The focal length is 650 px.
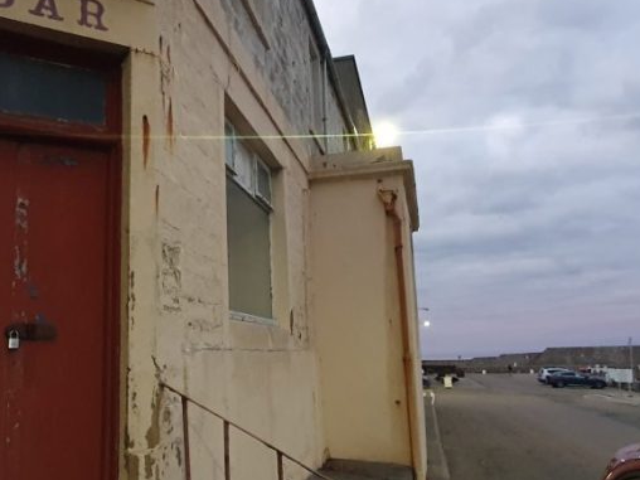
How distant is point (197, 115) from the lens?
194 inches

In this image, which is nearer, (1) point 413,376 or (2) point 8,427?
(2) point 8,427

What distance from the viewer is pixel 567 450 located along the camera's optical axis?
1436cm

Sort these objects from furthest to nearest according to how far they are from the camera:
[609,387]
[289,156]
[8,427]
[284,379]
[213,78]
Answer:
1. [609,387]
2. [289,156]
3. [284,379]
4. [213,78]
5. [8,427]

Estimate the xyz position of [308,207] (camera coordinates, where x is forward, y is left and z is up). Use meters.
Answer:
(9.08, 0.17, 0.46)

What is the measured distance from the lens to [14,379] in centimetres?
352

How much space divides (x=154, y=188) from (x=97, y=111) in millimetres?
642

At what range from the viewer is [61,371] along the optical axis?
3637 millimetres

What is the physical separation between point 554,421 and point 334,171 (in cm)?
1479

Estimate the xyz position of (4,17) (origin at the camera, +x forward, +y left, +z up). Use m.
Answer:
(3.65, 1.80, 1.27)

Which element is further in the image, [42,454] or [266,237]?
[266,237]

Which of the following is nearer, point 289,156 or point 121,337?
point 121,337

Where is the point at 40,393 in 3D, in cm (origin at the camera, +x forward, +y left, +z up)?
(358, 156, -86)

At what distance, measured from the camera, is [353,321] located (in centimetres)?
883

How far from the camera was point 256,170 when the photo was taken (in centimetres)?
712

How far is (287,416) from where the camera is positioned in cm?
685

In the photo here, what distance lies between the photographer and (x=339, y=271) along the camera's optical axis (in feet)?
29.5

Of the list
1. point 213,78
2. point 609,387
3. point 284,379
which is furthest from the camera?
point 609,387

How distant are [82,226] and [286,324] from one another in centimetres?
386

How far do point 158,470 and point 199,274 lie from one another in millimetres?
1470

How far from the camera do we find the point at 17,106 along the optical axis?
3.79 metres

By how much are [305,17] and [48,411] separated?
859 centimetres

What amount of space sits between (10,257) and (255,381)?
2726mm
